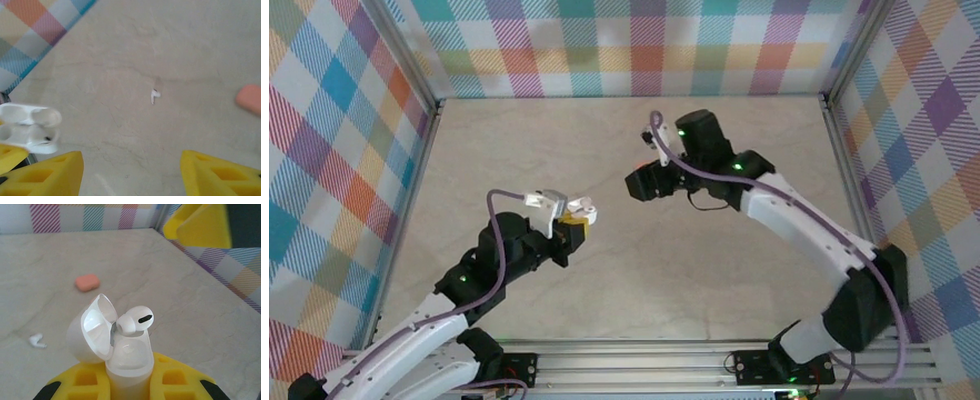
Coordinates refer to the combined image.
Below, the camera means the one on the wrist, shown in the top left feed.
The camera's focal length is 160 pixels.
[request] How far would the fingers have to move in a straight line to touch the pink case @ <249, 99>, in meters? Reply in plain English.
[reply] From the fingertips, the distance to the pink case @ <249, 99> comes to 0.283 meters.
